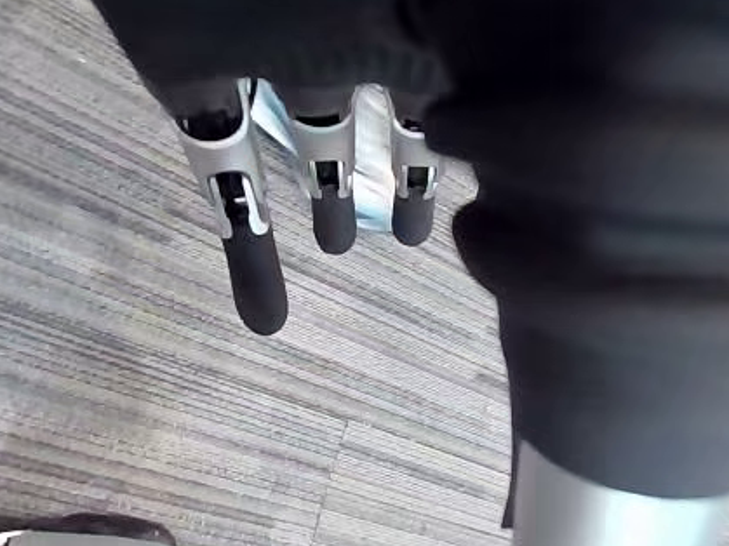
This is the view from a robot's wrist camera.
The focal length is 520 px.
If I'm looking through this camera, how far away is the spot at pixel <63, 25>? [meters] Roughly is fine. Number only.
0.58
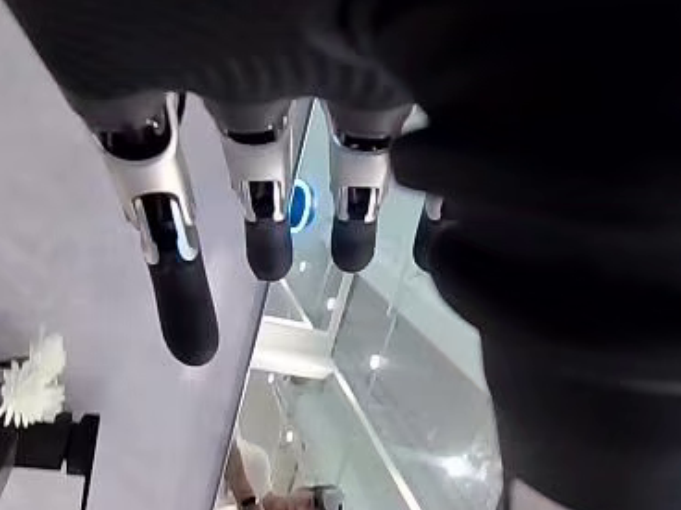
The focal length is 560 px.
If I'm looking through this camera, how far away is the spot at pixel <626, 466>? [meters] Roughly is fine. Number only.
0.06
